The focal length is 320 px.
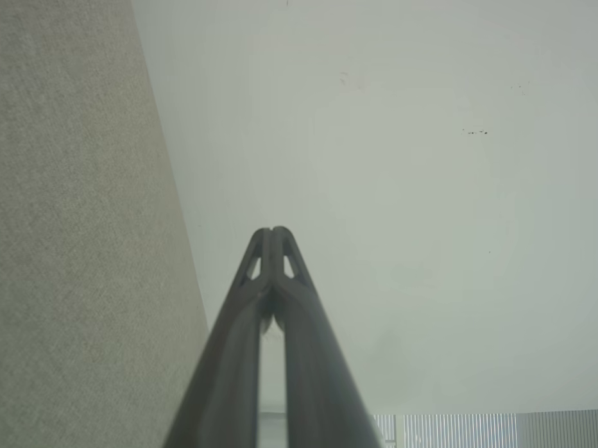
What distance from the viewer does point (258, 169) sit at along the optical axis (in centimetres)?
60.3

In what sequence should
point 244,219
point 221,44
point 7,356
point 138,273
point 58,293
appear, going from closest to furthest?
point 7,356
point 58,293
point 138,273
point 221,44
point 244,219

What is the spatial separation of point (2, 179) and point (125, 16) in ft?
0.615

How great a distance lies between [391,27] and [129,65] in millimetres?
392

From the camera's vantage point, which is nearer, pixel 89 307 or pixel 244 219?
pixel 89 307

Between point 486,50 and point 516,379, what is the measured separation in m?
0.946

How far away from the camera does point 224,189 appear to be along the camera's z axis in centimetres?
62.8

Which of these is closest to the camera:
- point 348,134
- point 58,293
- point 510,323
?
point 58,293

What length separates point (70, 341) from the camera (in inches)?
7.34

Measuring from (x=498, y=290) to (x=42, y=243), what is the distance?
36.50 inches

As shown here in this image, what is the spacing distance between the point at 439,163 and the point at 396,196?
0.100 meters

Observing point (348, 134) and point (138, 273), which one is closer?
point (138, 273)

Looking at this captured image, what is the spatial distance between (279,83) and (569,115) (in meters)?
0.513

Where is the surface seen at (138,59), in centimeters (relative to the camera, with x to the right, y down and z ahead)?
(-14.3, -14.6, 26.8)

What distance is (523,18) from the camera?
1.521ft

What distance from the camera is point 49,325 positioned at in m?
0.170

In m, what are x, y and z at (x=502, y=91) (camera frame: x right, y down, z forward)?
(0.343, -0.223, 0.528)

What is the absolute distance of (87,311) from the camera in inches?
7.91

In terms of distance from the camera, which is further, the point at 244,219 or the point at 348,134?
the point at 244,219

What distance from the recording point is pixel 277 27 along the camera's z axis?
0.464 metres

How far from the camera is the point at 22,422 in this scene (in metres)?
0.153

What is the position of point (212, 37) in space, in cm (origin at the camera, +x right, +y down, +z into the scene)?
(-13.3, -28.9, 47.0)

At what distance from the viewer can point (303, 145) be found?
1.891 ft
